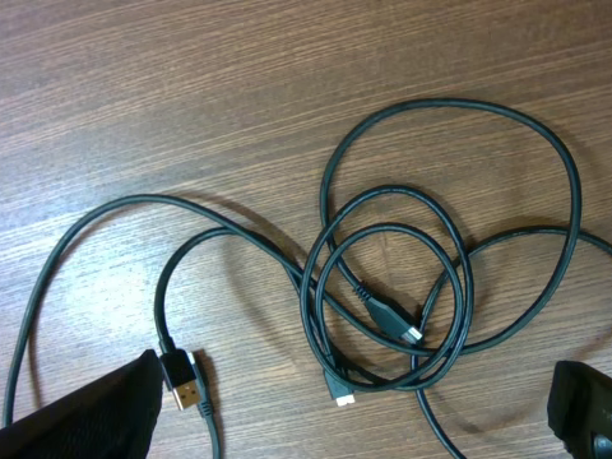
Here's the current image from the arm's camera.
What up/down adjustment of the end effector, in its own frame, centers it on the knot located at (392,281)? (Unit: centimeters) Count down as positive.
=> 7.5
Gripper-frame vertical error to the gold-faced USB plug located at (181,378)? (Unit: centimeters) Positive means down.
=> 13.2
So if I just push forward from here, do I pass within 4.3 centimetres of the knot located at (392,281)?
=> No.
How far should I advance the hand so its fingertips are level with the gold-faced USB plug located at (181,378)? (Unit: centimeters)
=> 13.4
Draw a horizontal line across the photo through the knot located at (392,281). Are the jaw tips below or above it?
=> Below.
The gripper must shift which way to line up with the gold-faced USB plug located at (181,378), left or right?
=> left
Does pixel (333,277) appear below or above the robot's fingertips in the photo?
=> Above.
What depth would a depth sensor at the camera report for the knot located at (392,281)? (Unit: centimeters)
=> 27.5
